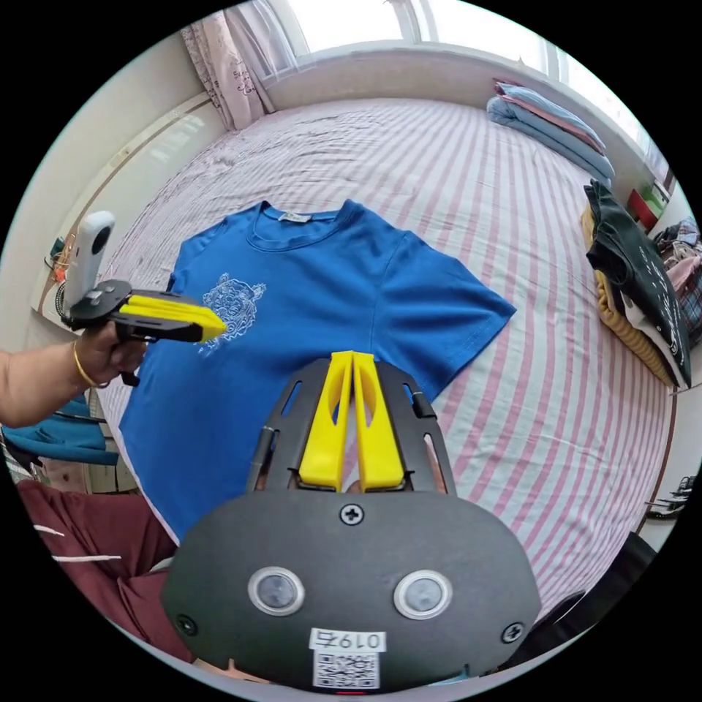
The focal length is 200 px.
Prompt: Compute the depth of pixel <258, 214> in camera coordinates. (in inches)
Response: Around 12.4 inches.

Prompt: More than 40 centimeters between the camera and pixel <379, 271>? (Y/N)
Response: N

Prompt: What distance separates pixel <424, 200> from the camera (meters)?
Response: The camera is 0.256 meters from pixel <424, 200>.

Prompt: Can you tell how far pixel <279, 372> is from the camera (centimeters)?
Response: Pixel <279, 372> sits about 22.4 centimeters away.

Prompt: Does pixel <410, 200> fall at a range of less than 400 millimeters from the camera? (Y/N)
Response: Y

